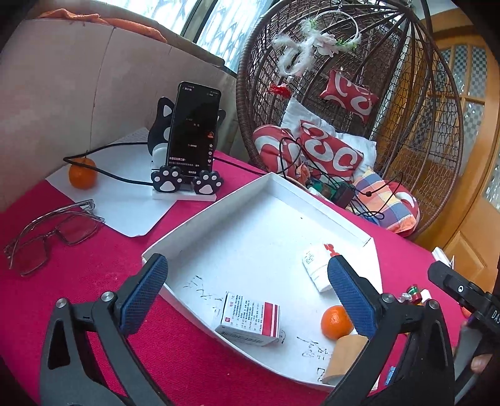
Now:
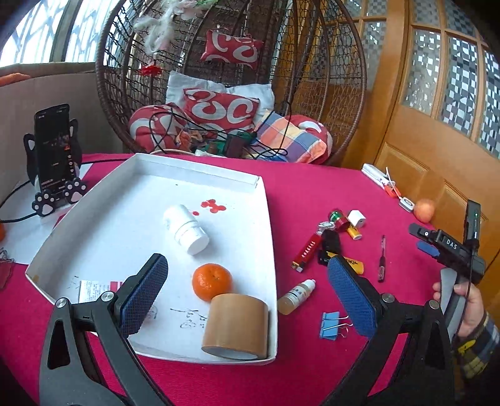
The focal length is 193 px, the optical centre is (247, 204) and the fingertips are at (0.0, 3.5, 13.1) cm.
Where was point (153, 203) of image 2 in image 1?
[280, 228]
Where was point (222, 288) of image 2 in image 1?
[348, 328]
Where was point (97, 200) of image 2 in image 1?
[233, 205]
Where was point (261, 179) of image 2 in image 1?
[372, 240]
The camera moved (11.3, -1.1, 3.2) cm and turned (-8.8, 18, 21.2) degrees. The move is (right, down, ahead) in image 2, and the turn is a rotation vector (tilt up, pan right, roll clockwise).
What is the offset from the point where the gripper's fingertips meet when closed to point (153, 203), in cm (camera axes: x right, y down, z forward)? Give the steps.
Same point in image 1: (280, 228)
Lens distortion: too large to triangulate
Depth ≈ 27.9 cm
Right of the camera ≈ -14.9 cm
Down from the camera ≈ -0.1 cm
Offset = (right, down, depth) - fingertips = (-14.9, -0.1, 27.9) - (0.0, 3.5, 13.1) = (-14.9, -3.6, 14.8) cm
Would the fingertips close on that exact spot? no
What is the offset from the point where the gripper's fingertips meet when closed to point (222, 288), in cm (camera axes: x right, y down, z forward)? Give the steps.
Same point in image 1: (348, 328)
Lens distortion: too large to triangulate
Depth ≈ 16.7 cm
Right of the camera ≈ -2.3 cm
Down from the camera ≈ 7.9 cm
Offset = (right, down, depth) - fingertips = (-2.3, 7.9, 16.7) - (0.0, 3.5, 13.1) = (-2.3, 4.4, 3.6) cm
Would the fingertips close on that exact spot? no
